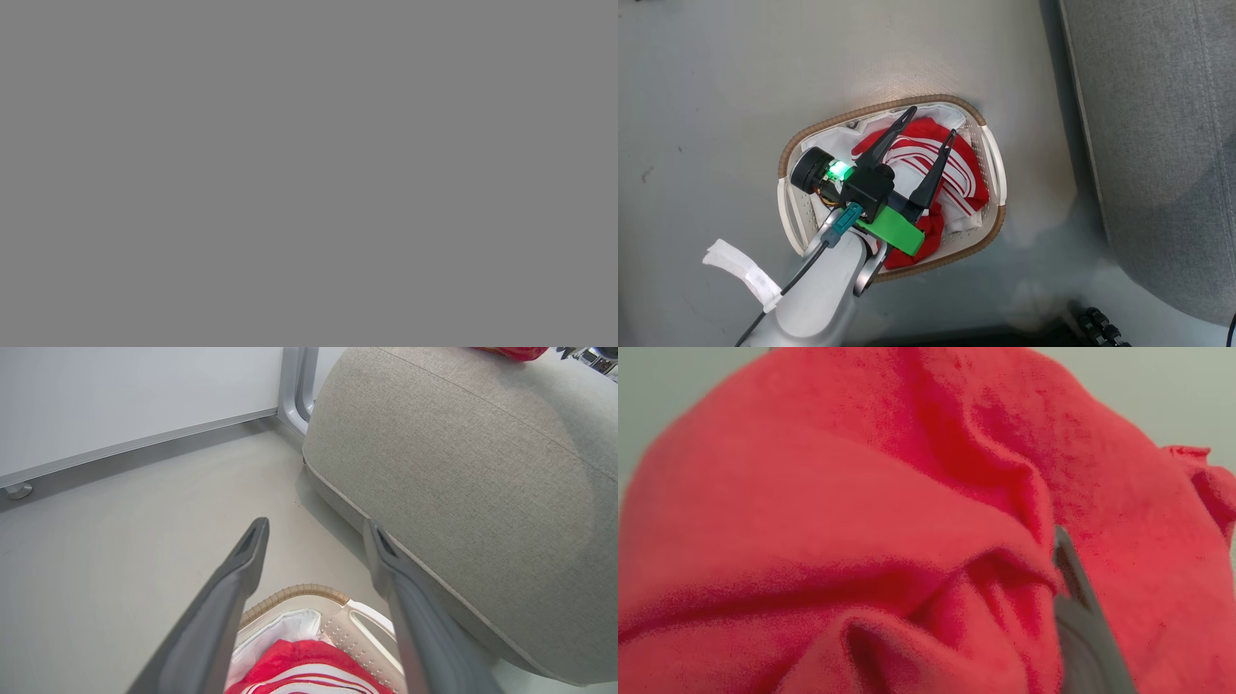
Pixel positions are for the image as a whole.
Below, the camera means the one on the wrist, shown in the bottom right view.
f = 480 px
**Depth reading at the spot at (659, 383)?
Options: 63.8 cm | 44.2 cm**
44.2 cm

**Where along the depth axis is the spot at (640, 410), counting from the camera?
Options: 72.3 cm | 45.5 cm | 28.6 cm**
45.5 cm

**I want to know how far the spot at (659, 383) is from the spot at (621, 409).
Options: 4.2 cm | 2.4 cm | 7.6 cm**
4.2 cm

